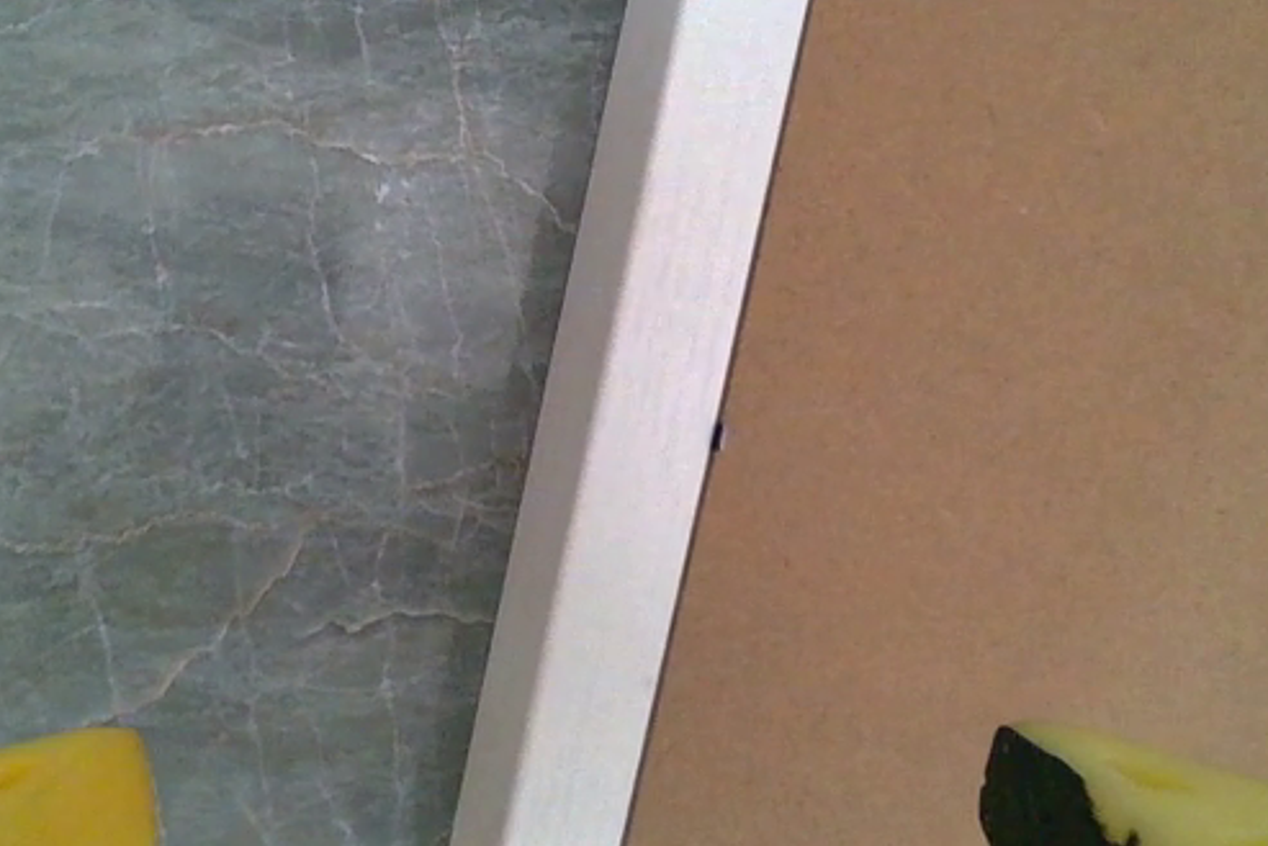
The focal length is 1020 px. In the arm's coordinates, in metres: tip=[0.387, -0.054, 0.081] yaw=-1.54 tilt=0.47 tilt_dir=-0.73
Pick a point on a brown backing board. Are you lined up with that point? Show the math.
Brown backing board: at (1055, 464)
Spot straight below the gripper: (422, 576)
Error right in the picture ≈ 0.103 m
Error up in the picture ≈ 0.014 m
Picture right, in the arm's axes = (cos(yaw), sin(yaw)) = (cos(-1.54), sin(-1.54)) = (0.031, -1.000)
Picture up, in the arm's axes = (-sin(yaw), cos(yaw)) = (1.000, 0.031)
Move = error right × picture right + error up × picture up = 0.103 × (0.031, -1.000) + 0.014 × (1.000, 0.031) = (0.017, -0.103) m
Goal = tip + move = (0.387, -0.054) + (0.017, -0.103) = (0.404, -0.157) m
Length of the move = √(0.017² + (-0.103)²) = 0.104 m
Lined up (within 0.02 m)? 0.104 ≥ 0.02, so no
